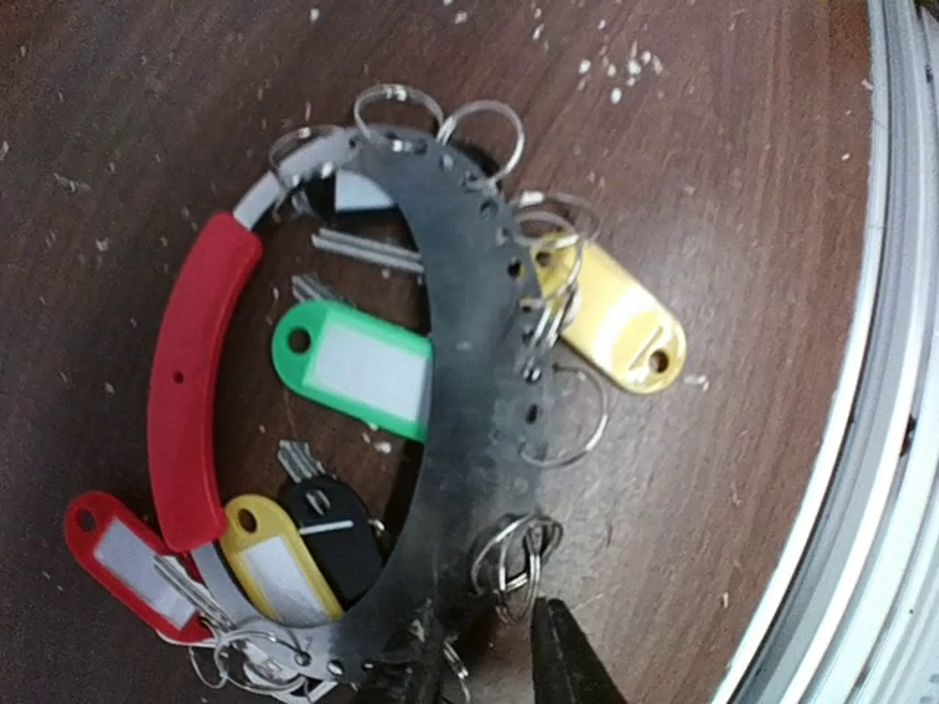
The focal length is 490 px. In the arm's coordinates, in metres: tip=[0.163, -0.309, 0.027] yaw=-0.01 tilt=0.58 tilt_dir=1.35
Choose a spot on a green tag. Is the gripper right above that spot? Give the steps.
Green tag: at (346, 360)
Where the gripper would land: (482, 602)
Offset right in the picture ≈ -0.031 m
Offset up in the picture ≈ 0.055 m
Picture right, in the arm's axes = (cos(yaw), sin(yaw)) = (cos(-0.01), sin(-0.01)) = (1.000, -0.010)
Picture up, in the arm's axes = (-sin(yaw), cos(yaw)) = (0.010, 1.000)
Move = offset right × picture right + offset up × picture up = -0.031 × (1.000, -0.010) + 0.055 × (0.010, 1.000) = (-0.030, 0.055) m
Goal = tip + move = (0.163, -0.309) + (-0.030, 0.055) = (0.133, -0.254) m
Length of the move = √((-0.030)² + 0.055²) = 0.063 m
Lined up (within 0.02 m)? 0.063 ≥ 0.02, so no
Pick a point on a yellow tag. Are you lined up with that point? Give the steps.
Yellow tag: at (282, 580)
Where the gripper would land: (482, 602)
Offset right in the picture ≈ -0.047 m
Offset up in the picture ≈ 0.004 m
Picture right, in the arm's axes = (cos(yaw), sin(yaw)) = (cos(-0.01), sin(-0.01)) = (1.000, -0.010)
Picture up, in the arm's axes = (-sin(yaw), cos(yaw)) = (0.010, 1.000)
Move = offset right × picture right + offset up × picture up = -0.047 × (1.000, -0.010) + 0.004 × (0.010, 1.000) = (-0.047, 0.004) m
Goal = tip + move = (0.163, -0.309) + (-0.047, 0.004) = (0.116, -0.305) m
Length of the move = √((-0.047)² + 0.004²) = 0.047 m
Lined up (within 0.02 m)? 0.047 ≥ 0.02, so no
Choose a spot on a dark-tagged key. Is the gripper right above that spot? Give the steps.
Dark-tagged key: at (327, 512)
Where the gripper would land: (482, 602)
Offset right in the picture ≈ -0.035 m
Offset up in the picture ≈ 0.021 m
Picture right, in the arm's axes = (cos(yaw), sin(yaw)) = (cos(-0.01), sin(-0.01)) = (1.000, -0.010)
Picture up, in the arm's axes = (-sin(yaw), cos(yaw)) = (0.010, 1.000)
Move = offset right × picture right + offset up × picture up = -0.035 × (1.000, -0.010) + 0.021 × (0.010, 1.000) = (-0.035, 0.021) m
Goal = tip + move = (0.163, -0.309) + (-0.035, 0.021) = (0.128, -0.288) m
Length of the move = √((-0.035)² + 0.021²) = 0.041 m
Lined up (within 0.02 m)? 0.041 ≥ 0.02, so no
